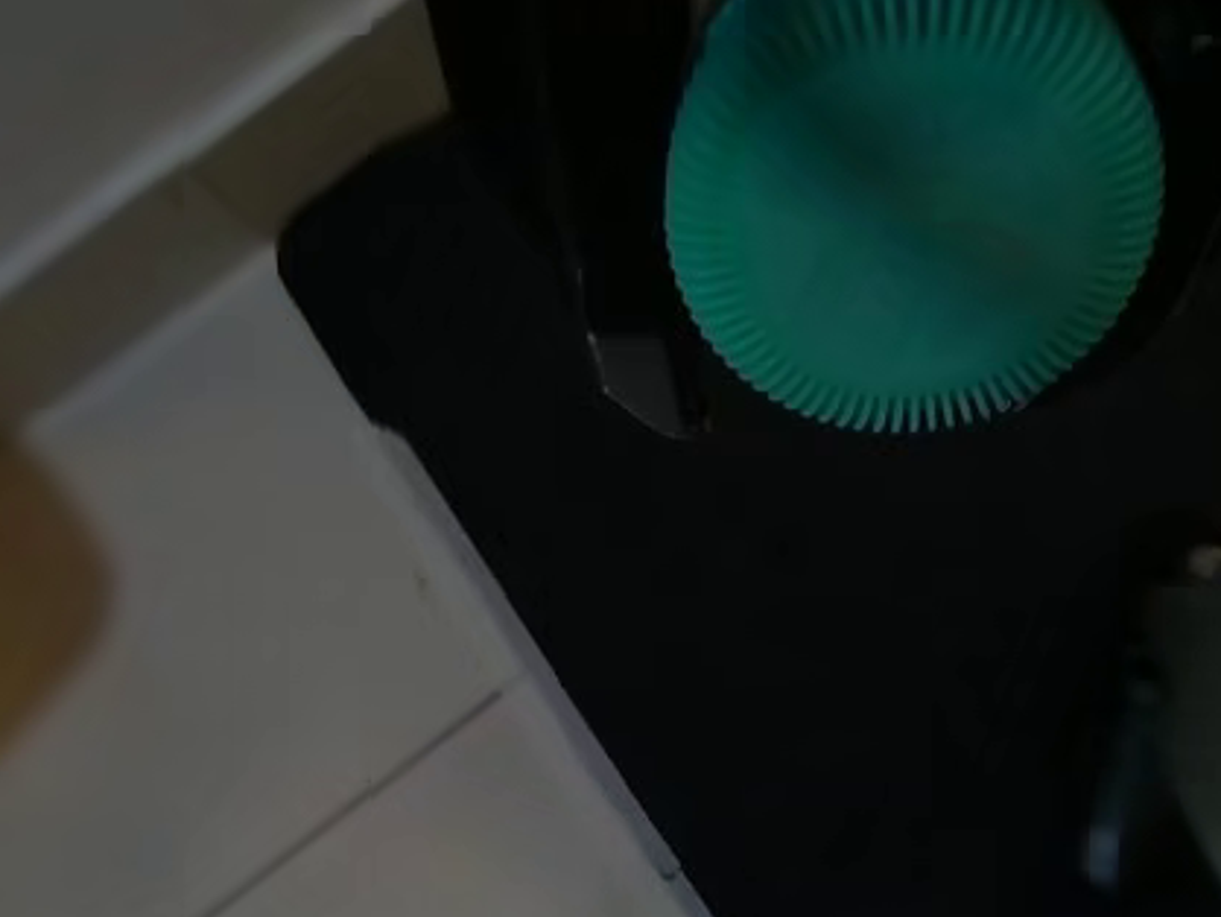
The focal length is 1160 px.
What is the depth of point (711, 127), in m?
0.068
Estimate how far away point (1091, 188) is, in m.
0.070
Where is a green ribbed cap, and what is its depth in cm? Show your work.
Location: (915, 156)
Edge pixels: (688, 90), (1145, 253)
Apparent size = √((1145 - 688)² + (253 - 90)²) = 485 px
Physical size ≈ 3.0 cm
Distance from the camera = focal length · physical size / apparent size = 1160 · 3.0 / 485 = 7.2 cm
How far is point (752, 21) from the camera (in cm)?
6.5
